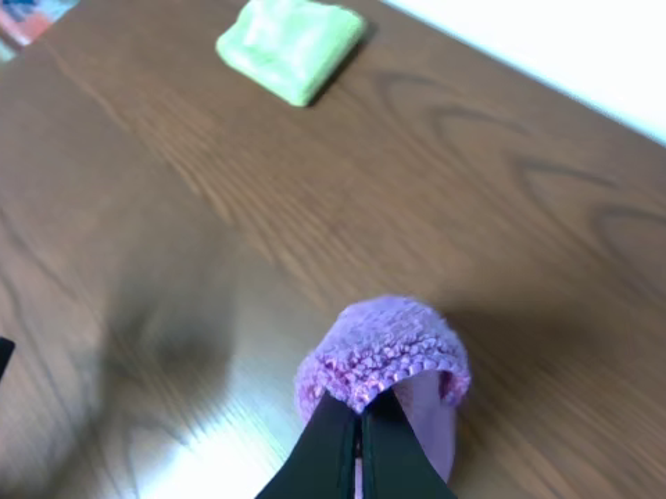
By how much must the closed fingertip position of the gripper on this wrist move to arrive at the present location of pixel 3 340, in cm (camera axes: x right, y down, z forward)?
(-23.1, 2.8, 22.4)

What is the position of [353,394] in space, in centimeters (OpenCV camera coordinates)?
(0.4, 2.6, 8.1)

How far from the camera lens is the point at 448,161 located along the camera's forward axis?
484 millimetres

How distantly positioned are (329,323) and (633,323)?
0.279 metres

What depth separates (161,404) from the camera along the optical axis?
461 millimetres

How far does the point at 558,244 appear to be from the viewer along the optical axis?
1.398 feet

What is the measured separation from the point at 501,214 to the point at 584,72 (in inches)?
7.08

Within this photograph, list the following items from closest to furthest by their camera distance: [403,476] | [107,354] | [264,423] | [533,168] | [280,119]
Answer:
[403,476] < [264,423] < [533,168] < [107,354] < [280,119]

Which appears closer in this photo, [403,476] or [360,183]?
[403,476]

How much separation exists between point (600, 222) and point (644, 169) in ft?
0.244

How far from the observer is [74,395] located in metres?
0.487

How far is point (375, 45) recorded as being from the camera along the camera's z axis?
0.564 meters

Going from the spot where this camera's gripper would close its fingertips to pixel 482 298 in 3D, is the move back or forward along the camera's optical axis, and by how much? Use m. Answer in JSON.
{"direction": "forward", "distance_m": 0.330}

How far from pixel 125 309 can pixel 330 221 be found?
0.815 feet

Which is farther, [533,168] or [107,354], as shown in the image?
[107,354]

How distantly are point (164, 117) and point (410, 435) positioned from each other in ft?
2.021

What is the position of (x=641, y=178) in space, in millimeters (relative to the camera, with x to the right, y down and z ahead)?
(307, -71, 430)

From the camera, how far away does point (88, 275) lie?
537 mm

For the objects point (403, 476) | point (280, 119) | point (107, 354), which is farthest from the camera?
point (280, 119)

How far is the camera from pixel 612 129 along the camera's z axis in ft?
1.490

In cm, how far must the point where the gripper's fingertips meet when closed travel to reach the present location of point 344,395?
1.7

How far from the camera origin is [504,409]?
38.7 centimetres

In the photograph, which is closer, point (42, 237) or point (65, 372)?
point (65, 372)

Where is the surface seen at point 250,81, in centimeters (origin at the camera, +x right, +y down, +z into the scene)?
(-10.7, -21.9, 58.9)

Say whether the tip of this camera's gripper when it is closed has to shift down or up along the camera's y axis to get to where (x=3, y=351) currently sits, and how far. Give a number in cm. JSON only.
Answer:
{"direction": "down", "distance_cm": 3.6}

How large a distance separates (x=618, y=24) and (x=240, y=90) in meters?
0.426

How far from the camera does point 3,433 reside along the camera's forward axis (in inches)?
19.31
